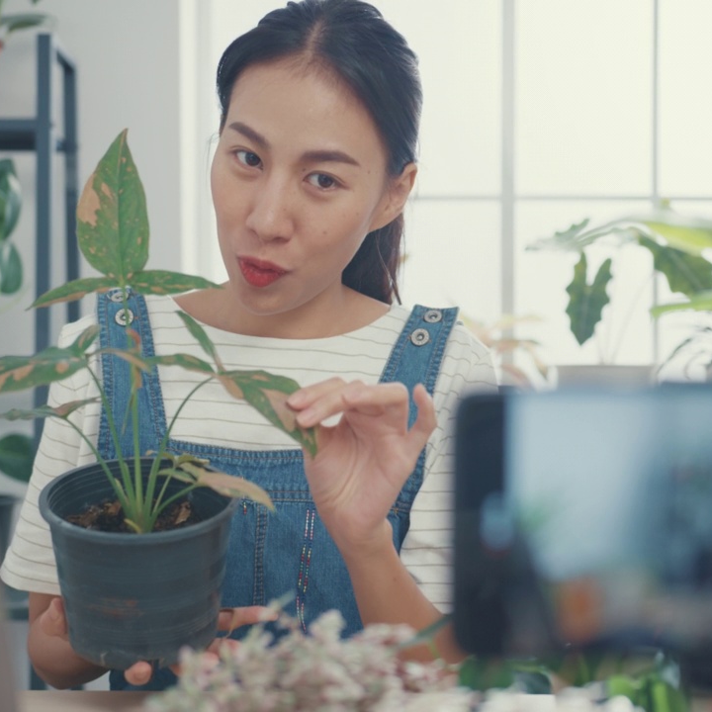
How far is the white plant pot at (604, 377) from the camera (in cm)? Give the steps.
Edge pixels: (555, 376), (652, 375)
Actual span ≈ 17.8 cm
Span in the image = √((652 − 555)² + (376 − 375)²) = 97 px
Focal length ≈ 820 px
Depth = focal length × actual span ÷ span in the image = 820 × 17.8 ÷ 97 = 150.5 cm
